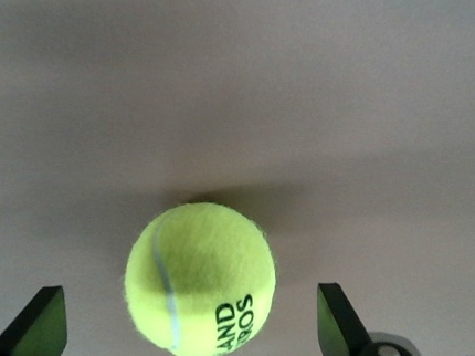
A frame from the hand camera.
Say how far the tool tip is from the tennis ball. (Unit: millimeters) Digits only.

8

